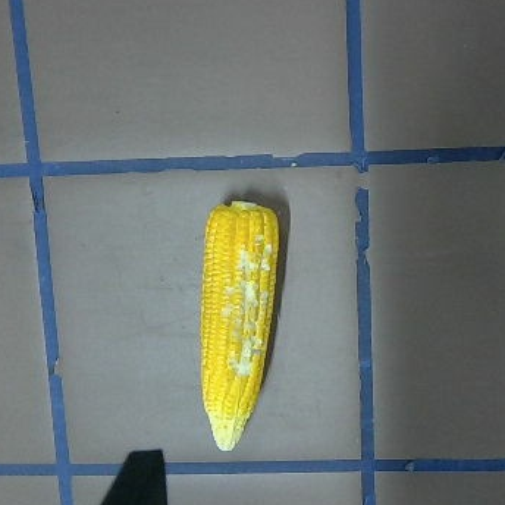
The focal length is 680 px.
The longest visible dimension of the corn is 0.184 meters.
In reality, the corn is 0.047 meters wide.
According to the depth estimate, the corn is 0.455 meters from the camera.
